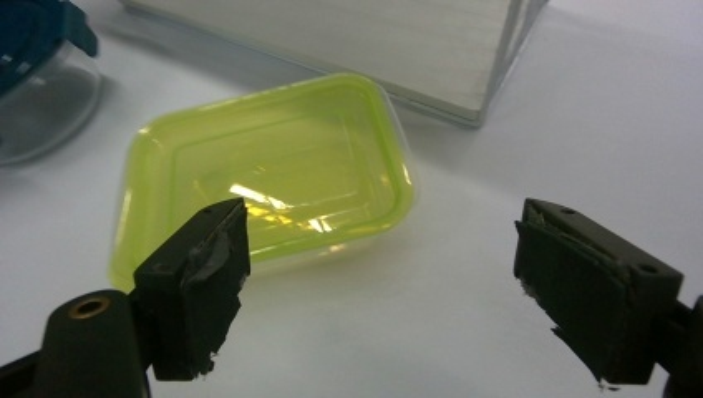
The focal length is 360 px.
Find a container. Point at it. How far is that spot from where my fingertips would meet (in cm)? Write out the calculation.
Where the fingertips would meet: pixel (379, 219), depth ≈ 11.2 cm
Container: pixel (295, 146), depth ≈ 20.8 cm
Ahead = object depth − fingertip depth = 20.8 − 11.2 = 9.6 cm
Right of the fingertips ≈ -4.0 cm
Down from the fingertips ≈ -3.6 cm
Total distance = √(ahead² + right² + down²) = √(9.6² + (-4.0)² + (-3.6)²) = 11.0 cm
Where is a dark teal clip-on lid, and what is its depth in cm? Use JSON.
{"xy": [40, 22], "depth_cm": 26.0}
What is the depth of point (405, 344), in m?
0.191
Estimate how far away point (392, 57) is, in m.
0.282
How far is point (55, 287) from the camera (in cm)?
22.9
